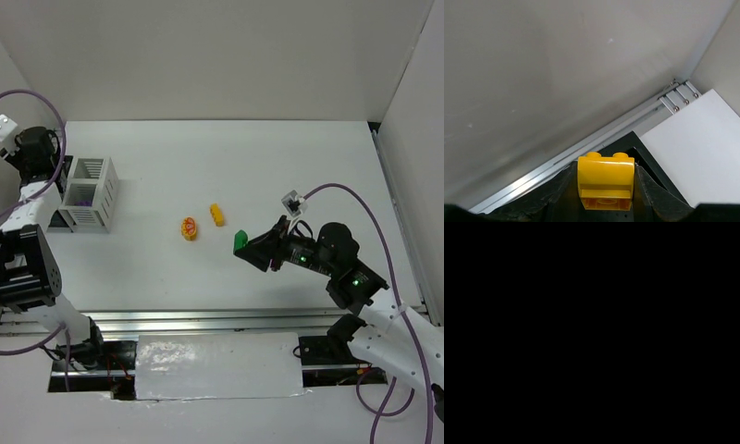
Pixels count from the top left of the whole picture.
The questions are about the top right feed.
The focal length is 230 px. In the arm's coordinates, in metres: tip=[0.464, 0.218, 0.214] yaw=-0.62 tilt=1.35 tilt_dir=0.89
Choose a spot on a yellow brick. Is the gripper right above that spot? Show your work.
Yellow brick: pixel (605, 181)
Spot straight below the gripper: (606, 170)
Offset right in the image ≈ -0.003 m
Offset up in the image ≈ -0.012 m
Image right, in the arm's axes = (cos(yaw), sin(yaw)) = (cos(-0.62), sin(-0.62)) = (0.814, -0.581)
Image up, in the arm's axes = (-sin(yaw), cos(yaw)) = (0.581, 0.814)
Move = offset right × image right + offset up × image up = -0.003 × (0.814, -0.581) + (-0.012) × (0.581, 0.814) = (-0.009, -0.008) m
Target = tip + move = (0.464, 0.218) + (-0.009, -0.008) = (0.455, 0.210) m
Length of the move = √((-0.009)² + (-0.008)²) = 0.012 m
Lined up (within 0.02 m)? 0.012 < 0.02, so yes
